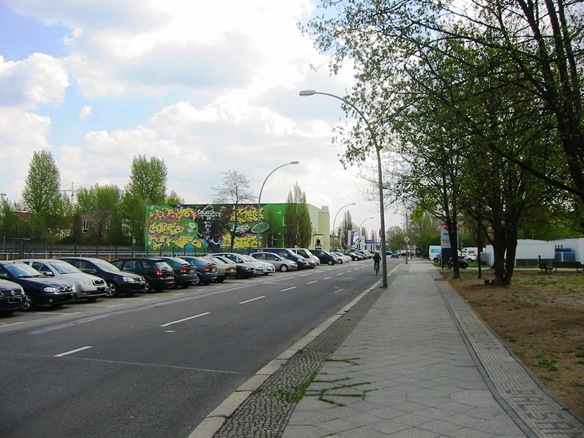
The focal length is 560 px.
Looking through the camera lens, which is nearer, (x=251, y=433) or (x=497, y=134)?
(x=251, y=433)

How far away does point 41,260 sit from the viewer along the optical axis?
19156 mm

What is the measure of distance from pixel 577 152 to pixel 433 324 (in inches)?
186

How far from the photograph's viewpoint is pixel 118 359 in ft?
29.0

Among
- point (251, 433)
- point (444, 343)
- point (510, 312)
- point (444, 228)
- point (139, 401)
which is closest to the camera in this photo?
point (251, 433)

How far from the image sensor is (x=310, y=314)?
51.9ft

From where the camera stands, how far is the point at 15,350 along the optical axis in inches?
376

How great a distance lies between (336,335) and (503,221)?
619 inches

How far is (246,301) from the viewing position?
62.4 feet

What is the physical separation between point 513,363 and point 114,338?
23.7 ft

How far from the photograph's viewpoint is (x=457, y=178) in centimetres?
1702

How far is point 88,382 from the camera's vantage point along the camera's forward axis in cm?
731

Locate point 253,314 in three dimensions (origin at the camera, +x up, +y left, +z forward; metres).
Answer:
(-2.64, 1.06, 15.49)

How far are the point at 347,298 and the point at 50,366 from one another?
13805 mm

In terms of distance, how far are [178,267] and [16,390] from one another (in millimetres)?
18809

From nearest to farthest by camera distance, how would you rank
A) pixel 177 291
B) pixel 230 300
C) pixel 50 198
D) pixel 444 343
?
pixel 444 343 → pixel 230 300 → pixel 177 291 → pixel 50 198

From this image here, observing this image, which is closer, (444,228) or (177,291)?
(177,291)

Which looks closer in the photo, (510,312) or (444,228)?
(510,312)

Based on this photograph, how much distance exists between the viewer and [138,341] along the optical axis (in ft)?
34.7

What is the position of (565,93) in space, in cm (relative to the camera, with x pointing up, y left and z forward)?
(239, -524, 1069)

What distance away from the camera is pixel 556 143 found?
1257cm

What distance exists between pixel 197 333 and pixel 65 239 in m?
72.5

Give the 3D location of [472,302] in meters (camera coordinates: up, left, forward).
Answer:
(-2.67, -5.76, 17.86)
